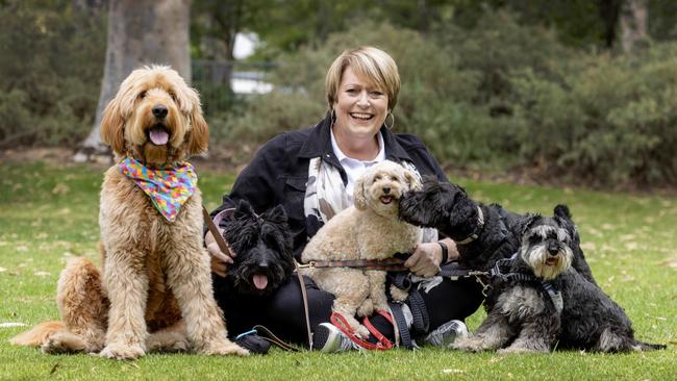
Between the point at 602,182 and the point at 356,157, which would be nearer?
the point at 356,157

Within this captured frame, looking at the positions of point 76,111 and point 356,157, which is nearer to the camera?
point 356,157

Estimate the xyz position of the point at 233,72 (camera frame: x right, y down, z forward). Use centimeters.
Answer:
(-242, -273, 2027)

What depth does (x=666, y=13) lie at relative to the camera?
77.5 ft

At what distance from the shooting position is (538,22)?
2192cm

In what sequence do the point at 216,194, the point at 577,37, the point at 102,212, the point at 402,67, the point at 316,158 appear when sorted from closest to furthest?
the point at 102,212
the point at 316,158
the point at 216,194
the point at 402,67
the point at 577,37

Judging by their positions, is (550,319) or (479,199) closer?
(550,319)

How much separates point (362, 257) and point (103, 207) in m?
1.54

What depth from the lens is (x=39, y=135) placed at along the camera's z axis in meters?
17.2

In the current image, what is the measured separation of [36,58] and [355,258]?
14.2m

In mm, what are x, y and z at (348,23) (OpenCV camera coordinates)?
(228, -3853, 20219)

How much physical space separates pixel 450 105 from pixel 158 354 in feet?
42.0

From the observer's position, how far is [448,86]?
17.5 metres

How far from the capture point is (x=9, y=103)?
16.5 metres

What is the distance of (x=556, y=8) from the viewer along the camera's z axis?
2370cm

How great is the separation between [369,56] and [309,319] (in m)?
1.72

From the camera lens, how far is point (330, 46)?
708 inches

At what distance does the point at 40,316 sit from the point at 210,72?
1427 cm

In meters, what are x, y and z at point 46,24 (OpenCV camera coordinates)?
(-6.09, -3.46, 18.28)

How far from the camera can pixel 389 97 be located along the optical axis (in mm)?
5730

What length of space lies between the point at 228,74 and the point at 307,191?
1468 centimetres

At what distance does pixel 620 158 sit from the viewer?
1580 cm

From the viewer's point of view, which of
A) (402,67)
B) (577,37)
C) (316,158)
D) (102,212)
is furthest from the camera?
(577,37)
